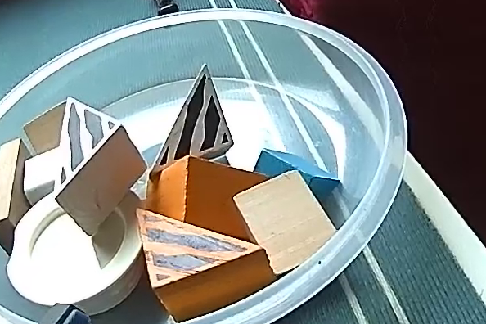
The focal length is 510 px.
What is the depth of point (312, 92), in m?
0.289
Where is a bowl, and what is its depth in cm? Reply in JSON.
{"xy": [300, 89], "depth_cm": 29.5}
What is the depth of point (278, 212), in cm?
20.3
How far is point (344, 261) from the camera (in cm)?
17.0
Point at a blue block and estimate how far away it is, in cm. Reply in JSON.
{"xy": [273, 163], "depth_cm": 22.9}
